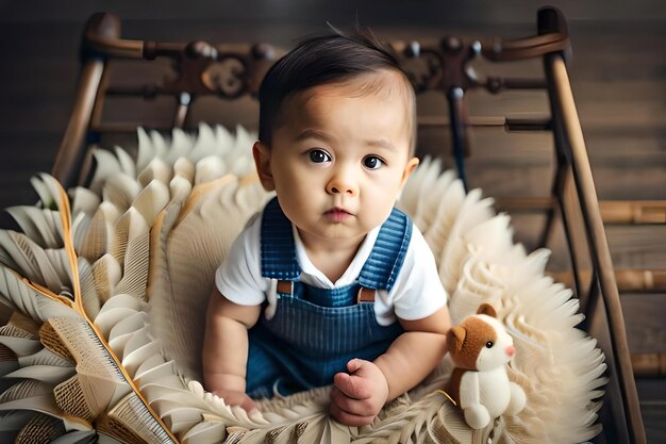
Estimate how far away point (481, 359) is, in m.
0.76
